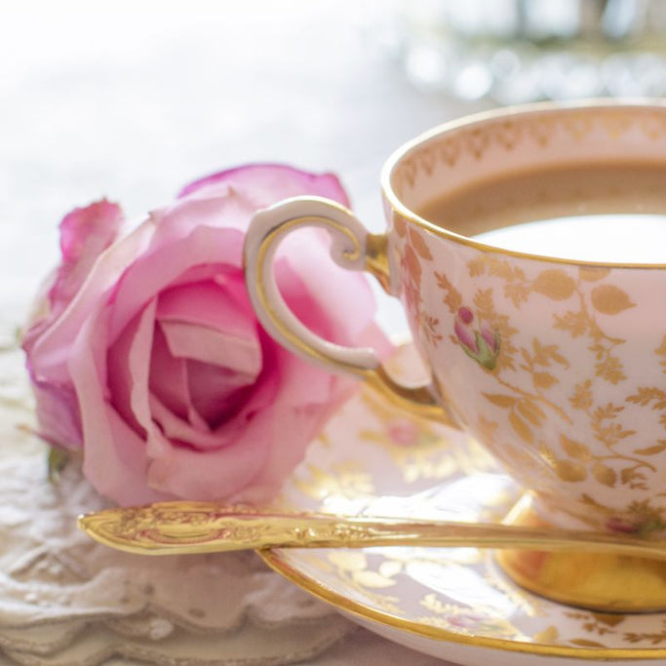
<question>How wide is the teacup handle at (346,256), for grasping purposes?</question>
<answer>about 0.9 inches</answer>
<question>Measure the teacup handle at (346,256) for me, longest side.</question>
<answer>about 1.8 inches</answer>
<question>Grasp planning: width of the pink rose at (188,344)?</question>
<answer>about 2.5 inches</answer>
